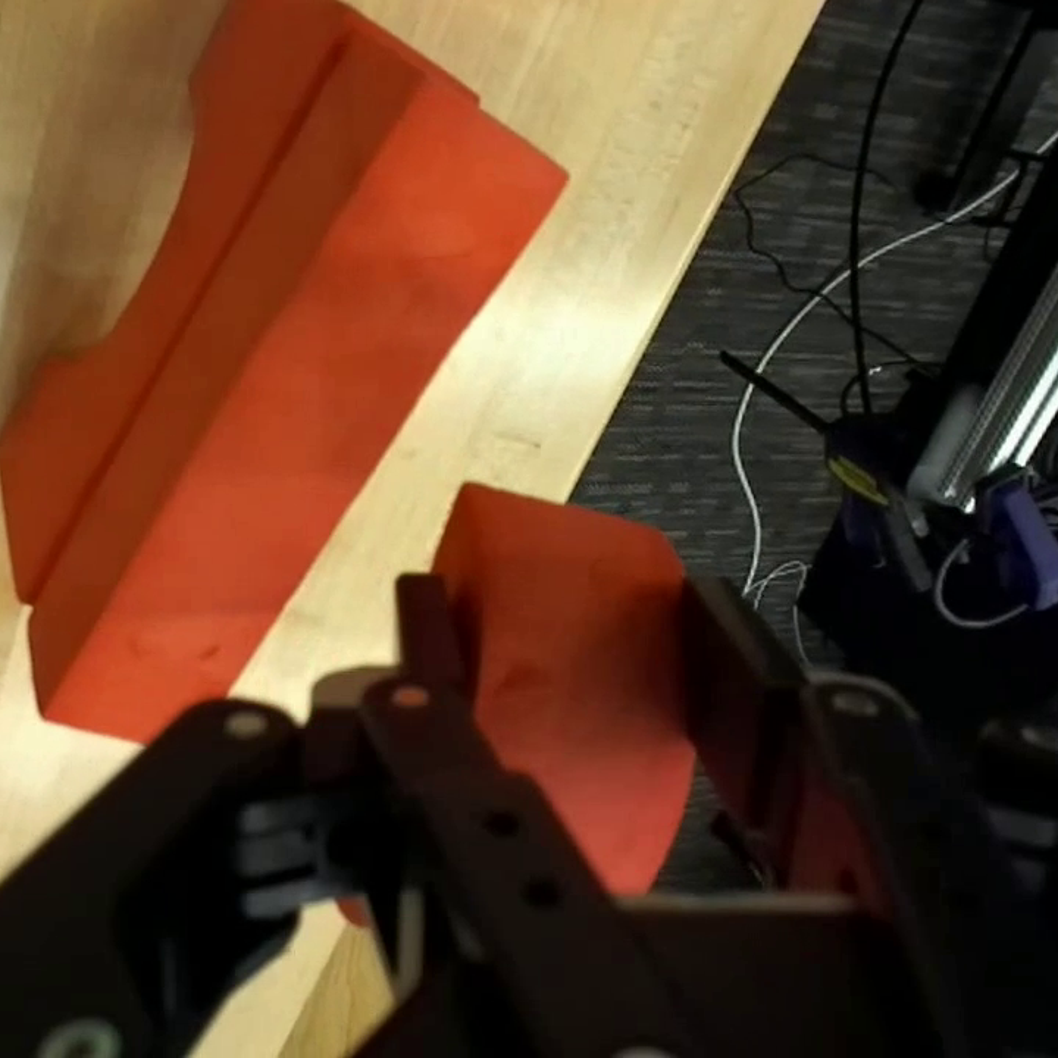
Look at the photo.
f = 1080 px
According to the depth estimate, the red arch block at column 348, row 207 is 18.5 cm from the camera.
